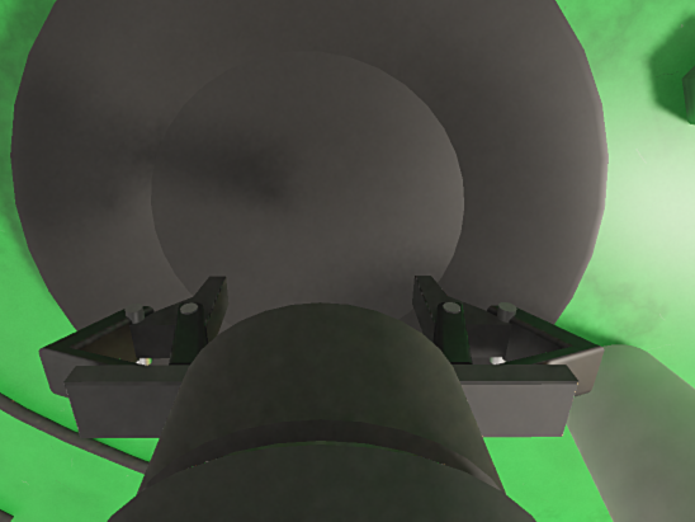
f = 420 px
Looking down the gripper's axis, the fingertips are behind the plate @ x=308, y=121 by five centimetres.
To line the gripper up with the cup @ x=649, y=441, it needs to move twelve centimetres right.
Along where the gripper points, the separation between its tips and the surface at x=681, y=362 is five centimetres.
